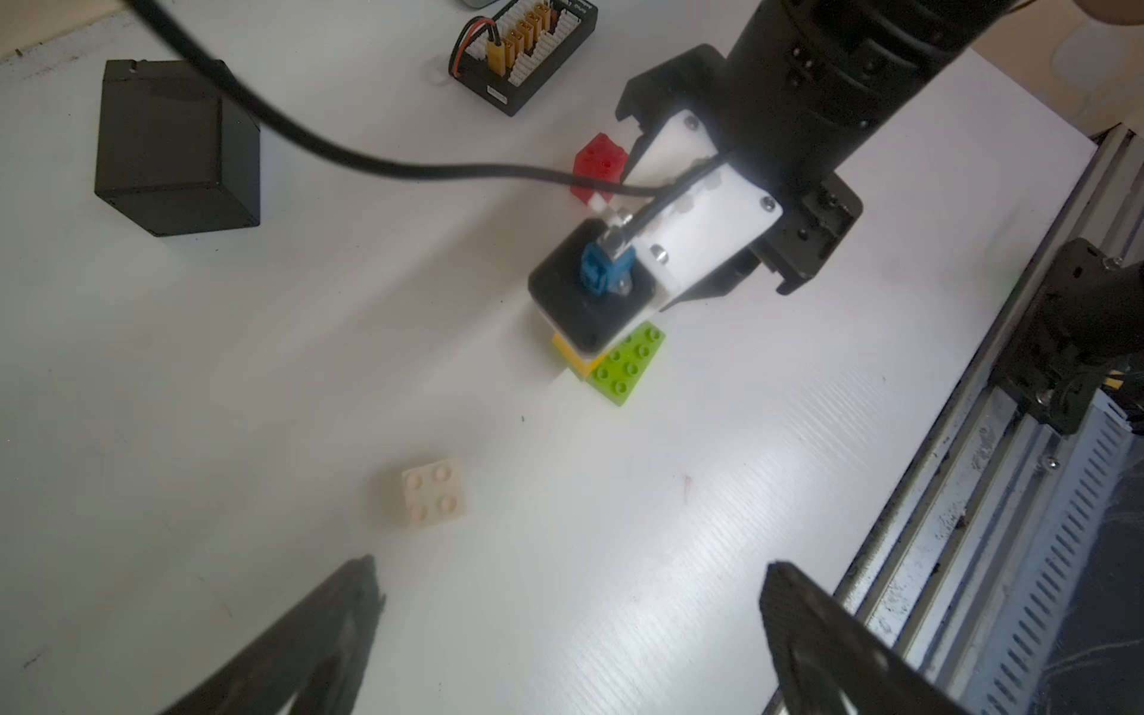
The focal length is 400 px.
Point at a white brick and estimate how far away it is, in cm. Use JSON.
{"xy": [434, 498], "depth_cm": 22.1}
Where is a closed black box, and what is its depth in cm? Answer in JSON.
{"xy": [173, 149], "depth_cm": 25.3}
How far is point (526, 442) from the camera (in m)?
0.274
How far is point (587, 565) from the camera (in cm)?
25.7
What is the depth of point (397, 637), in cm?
23.3
